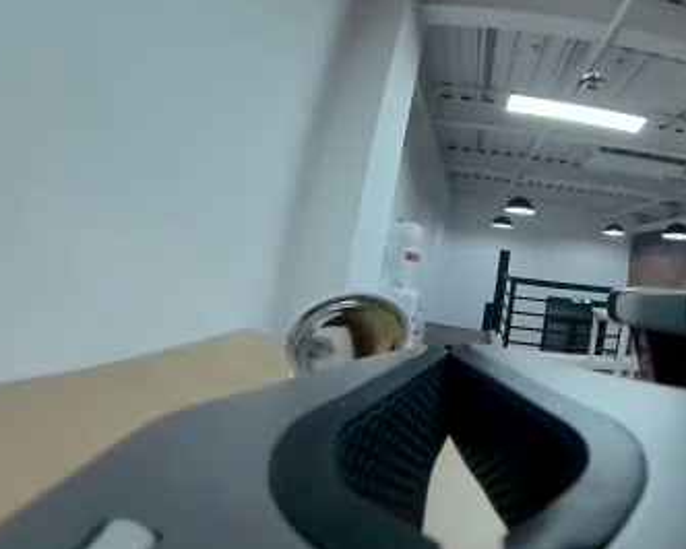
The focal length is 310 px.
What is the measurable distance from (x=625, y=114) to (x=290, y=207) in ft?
7.874

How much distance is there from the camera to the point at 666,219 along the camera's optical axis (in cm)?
309.0

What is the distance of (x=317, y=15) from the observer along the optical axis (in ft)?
3.416

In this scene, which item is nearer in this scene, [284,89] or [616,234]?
[284,89]

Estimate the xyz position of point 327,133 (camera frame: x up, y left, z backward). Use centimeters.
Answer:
(65.8, 9.7, -139.7)

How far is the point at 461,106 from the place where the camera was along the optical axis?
3010mm

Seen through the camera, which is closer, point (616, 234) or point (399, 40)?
point (399, 40)

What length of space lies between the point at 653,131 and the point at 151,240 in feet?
14.696

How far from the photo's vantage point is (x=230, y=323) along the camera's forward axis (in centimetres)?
121.0

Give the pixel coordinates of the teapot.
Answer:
(346,327)

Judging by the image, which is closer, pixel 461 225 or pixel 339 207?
pixel 339 207

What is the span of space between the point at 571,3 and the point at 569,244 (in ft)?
11.819

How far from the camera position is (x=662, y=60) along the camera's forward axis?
124.4 centimetres

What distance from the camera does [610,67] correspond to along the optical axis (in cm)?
159.5

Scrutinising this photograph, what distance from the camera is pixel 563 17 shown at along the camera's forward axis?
3.441 feet

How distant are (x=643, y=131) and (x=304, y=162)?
3802 millimetres

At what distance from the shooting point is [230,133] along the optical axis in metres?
0.942

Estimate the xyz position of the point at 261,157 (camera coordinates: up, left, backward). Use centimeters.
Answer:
(40.9, 31.3, -110.8)
